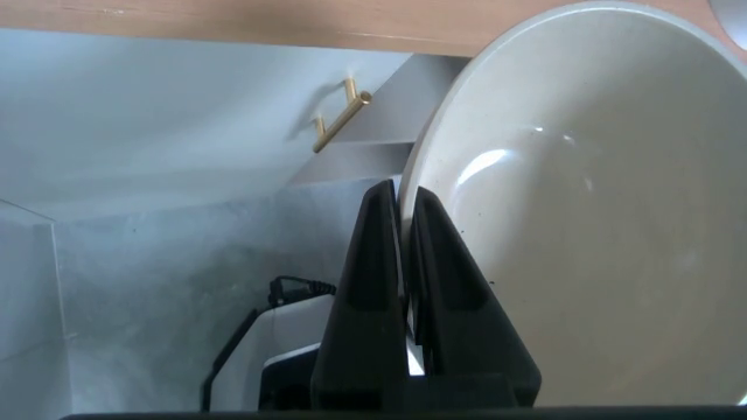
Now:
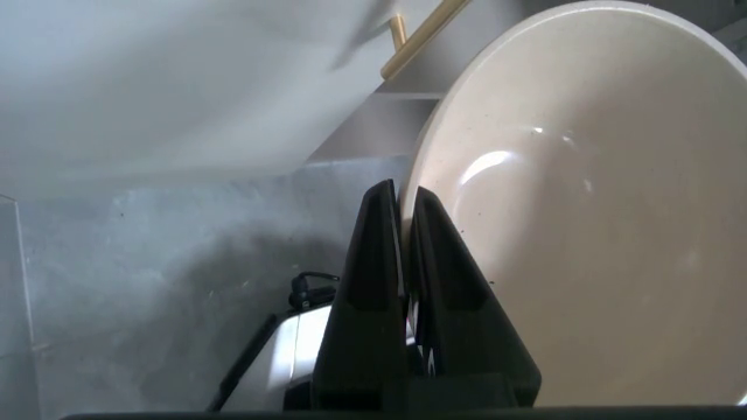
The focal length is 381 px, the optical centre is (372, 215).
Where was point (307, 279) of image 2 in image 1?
[282, 281]
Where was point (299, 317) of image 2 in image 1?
[274, 310]
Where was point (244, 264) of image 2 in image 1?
[234, 270]
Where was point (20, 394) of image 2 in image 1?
[58, 371]
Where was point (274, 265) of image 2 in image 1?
[259, 271]
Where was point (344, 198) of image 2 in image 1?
[320, 214]
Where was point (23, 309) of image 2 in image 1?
[58, 306]
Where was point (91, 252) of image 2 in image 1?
[110, 260]
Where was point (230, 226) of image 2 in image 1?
[223, 239]
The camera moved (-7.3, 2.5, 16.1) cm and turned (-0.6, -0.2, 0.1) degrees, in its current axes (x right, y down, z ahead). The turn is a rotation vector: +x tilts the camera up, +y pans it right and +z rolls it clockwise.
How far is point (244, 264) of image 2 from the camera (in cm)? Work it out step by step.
Match in image 1: (234, 270)
Lens distortion: small
With the camera's turn undone = (234, 270) rotated by (0.6, 0.2, -0.1) degrees = (236, 266)
Shift in x = 236 − 244 = -8 px, too small to triangulate
Depth by eye ≈ 75.1 cm
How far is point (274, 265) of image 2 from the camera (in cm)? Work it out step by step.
Match in image 1: (259, 271)
Lens distortion: small
With the camera's turn undone = (259, 271) rotated by (0.6, 0.2, -0.1) degrees = (261, 267)
Shift in x = 261 − 274 = -13 px
Pixels from centre = 261 − 372 = -111 px
Depth = (focal length × move right − pixels from centre × move ahead) ÷ shift = (381 × (-7.3) − (-111) × 16.1) ÷ (-13) = (-2781.3 − (-1787.1)) ÷ (-13) = -994.2 ÷ (-13) = 76.5 cm
